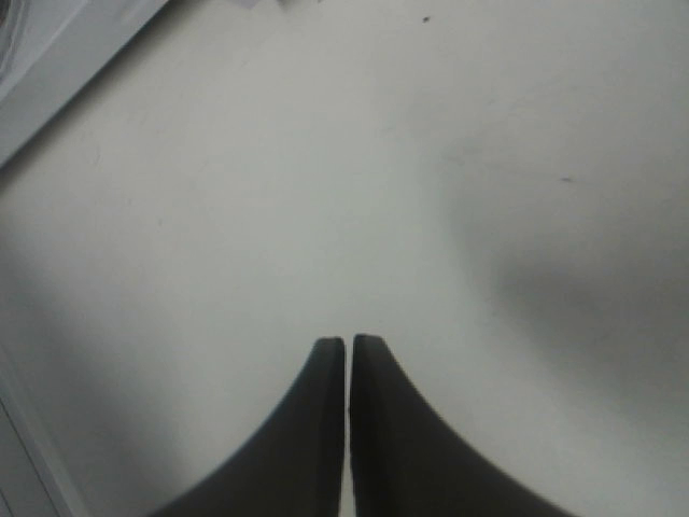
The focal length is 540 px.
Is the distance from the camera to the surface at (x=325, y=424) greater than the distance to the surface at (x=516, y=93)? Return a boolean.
false
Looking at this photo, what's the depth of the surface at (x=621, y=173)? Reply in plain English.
The surface at (x=621, y=173) has a depth from the camera of 6.1 inches.
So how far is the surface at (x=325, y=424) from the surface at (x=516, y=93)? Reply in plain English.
The surface at (x=325, y=424) and the surface at (x=516, y=93) sit about 5.2 inches from each other.
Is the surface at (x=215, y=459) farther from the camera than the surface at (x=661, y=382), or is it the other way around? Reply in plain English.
Out of the surface at (x=215, y=459) and the surface at (x=661, y=382), the one further from the camera is the surface at (x=215, y=459).
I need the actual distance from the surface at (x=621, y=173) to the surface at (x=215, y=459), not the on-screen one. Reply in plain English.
The straight-line distance between the surface at (x=621, y=173) and the surface at (x=215, y=459) is 8.0 inches.
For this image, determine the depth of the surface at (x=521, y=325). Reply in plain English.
The camera depth at the surface at (x=521, y=325) is 6.7 inches.
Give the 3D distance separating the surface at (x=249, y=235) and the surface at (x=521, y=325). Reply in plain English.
The 3D distance between the surface at (x=249, y=235) and the surface at (x=521, y=325) comes to 4.9 inches.
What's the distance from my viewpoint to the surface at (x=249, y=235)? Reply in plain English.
The estimated depth of the surface at (x=249, y=235) from the camera is 9.4 inches.
